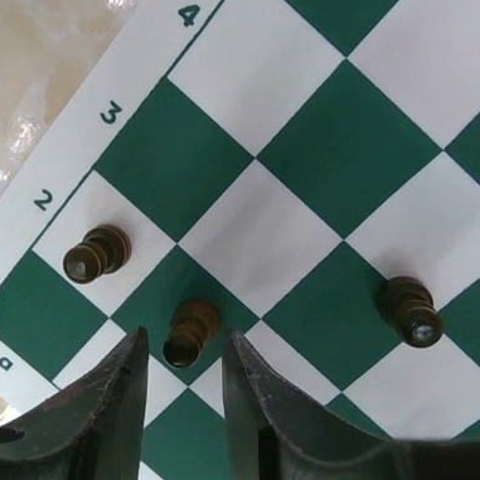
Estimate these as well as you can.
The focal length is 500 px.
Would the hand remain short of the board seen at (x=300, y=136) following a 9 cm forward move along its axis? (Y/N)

N

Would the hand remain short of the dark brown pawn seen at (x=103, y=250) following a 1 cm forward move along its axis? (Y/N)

Y

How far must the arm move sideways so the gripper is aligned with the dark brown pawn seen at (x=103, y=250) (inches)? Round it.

Left 1 in

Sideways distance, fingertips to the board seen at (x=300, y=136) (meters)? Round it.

Right 0.03 m

